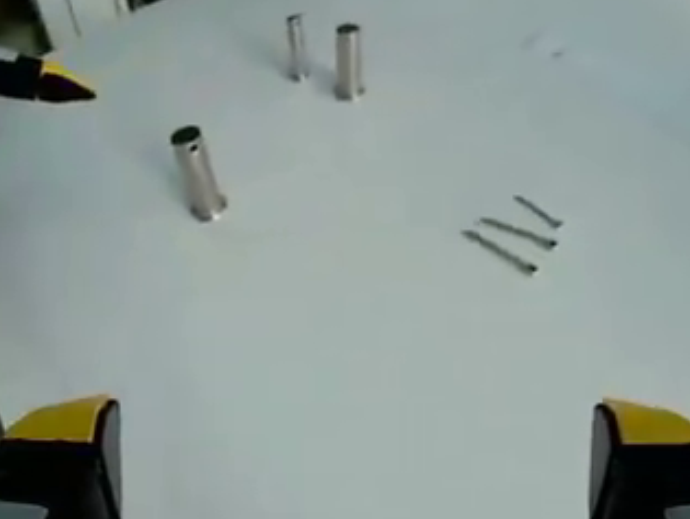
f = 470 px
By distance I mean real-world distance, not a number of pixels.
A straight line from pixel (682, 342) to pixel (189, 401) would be 29.0 centimeters long.
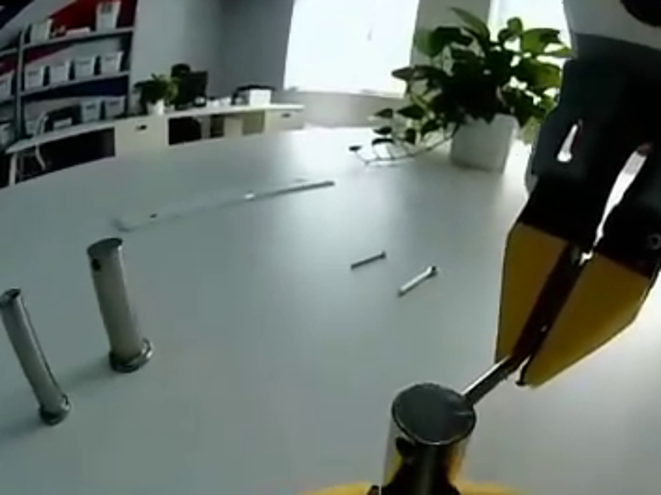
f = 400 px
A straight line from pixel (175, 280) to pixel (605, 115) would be 27.7 centimeters long.
